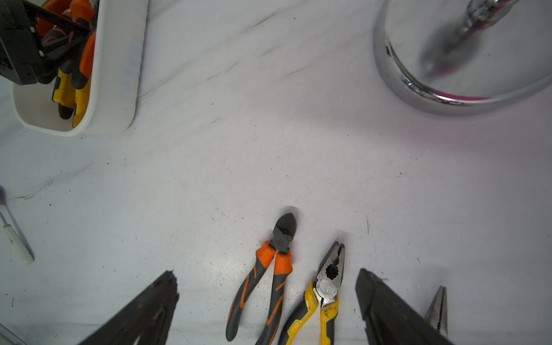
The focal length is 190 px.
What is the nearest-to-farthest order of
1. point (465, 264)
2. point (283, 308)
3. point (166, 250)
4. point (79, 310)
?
point (465, 264)
point (283, 308)
point (166, 250)
point (79, 310)

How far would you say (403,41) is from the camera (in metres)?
0.176

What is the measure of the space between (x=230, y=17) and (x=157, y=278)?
1.136 ft

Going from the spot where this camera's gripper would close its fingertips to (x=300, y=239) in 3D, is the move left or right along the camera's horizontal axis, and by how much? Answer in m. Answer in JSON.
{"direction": "right", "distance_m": 0.036}

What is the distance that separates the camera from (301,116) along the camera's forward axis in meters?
0.219

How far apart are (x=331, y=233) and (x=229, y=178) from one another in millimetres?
135

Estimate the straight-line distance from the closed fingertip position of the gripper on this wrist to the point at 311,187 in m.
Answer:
0.136

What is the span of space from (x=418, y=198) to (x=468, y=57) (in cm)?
12.0

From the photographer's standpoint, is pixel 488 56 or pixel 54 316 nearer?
pixel 488 56

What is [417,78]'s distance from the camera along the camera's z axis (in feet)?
0.578

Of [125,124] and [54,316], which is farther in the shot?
[54,316]

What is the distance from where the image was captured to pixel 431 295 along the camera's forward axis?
0.609ft

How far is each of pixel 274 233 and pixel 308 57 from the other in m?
0.187

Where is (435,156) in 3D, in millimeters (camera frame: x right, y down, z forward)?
(160, -14, 184)

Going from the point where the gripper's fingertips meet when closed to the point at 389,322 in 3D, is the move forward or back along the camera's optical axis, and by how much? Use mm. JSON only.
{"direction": "back", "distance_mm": 21}

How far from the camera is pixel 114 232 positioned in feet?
0.998

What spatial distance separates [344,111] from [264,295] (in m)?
0.221

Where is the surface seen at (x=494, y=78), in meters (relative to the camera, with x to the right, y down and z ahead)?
(0.186, -0.072, 0.158)

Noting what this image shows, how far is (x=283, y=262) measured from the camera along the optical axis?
0.210 m

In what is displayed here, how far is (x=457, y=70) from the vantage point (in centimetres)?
16.7

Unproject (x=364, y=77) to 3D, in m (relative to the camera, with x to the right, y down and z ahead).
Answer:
(0.101, -0.092, 0.200)

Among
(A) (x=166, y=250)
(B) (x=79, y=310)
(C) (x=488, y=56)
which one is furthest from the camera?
(B) (x=79, y=310)

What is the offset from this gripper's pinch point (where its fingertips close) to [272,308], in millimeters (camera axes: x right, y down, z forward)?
(5, 90, 119)

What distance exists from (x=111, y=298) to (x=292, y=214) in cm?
32.7

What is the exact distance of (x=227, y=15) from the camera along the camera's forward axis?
244mm

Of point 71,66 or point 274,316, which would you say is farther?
point 71,66

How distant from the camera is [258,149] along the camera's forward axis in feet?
0.767
